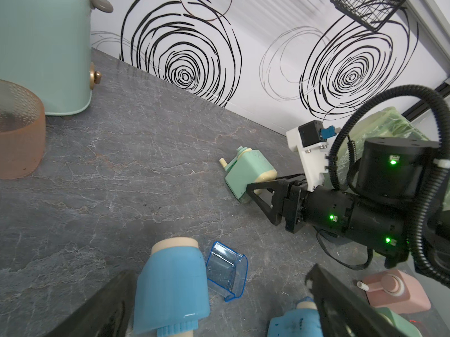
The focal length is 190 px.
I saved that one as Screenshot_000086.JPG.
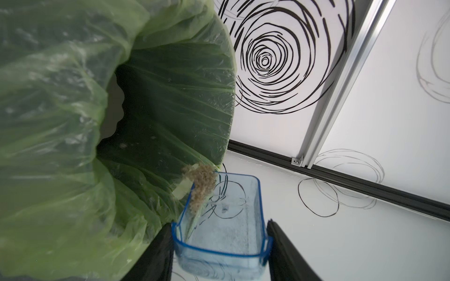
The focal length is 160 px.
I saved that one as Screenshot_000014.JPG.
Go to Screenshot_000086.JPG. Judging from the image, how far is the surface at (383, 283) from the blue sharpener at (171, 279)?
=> ~42.9 centimeters
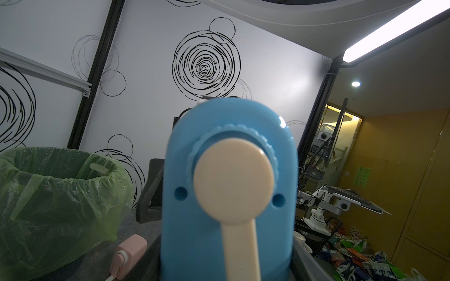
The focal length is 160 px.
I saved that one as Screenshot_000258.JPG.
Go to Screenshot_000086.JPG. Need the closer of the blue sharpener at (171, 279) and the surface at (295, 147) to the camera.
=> The blue sharpener at (171, 279)
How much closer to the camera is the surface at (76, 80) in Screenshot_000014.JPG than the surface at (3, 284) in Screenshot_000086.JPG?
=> 10.4 centimeters
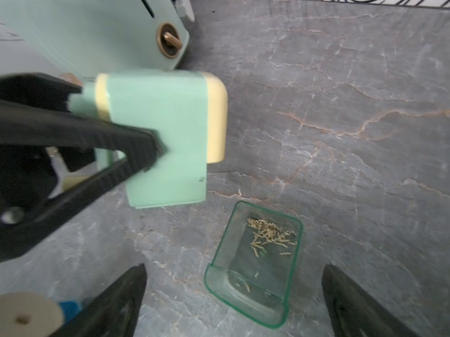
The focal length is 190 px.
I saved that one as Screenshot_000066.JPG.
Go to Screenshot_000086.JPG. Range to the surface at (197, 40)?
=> ~47.2 centimeters
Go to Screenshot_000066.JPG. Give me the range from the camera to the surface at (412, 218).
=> ~12.3 centimeters
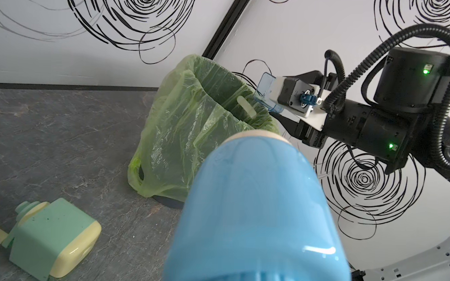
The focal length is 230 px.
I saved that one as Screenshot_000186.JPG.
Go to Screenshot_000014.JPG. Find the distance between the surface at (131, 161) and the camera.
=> ~23.3 centimeters
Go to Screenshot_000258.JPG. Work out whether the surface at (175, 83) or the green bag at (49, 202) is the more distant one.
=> The surface at (175, 83)
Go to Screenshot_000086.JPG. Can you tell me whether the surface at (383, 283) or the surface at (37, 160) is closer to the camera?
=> The surface at (37, 160)
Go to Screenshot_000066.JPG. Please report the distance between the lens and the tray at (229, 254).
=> ~16.0 centimeters
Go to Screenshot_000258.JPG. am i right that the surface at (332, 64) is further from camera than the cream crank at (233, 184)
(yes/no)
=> Yes
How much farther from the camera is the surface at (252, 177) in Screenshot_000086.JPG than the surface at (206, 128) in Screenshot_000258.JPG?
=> 27.5 centimeters
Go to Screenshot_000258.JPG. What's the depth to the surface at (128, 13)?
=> ~72.8 centimeters
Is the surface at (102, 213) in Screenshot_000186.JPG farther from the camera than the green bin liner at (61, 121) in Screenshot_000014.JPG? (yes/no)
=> Yes
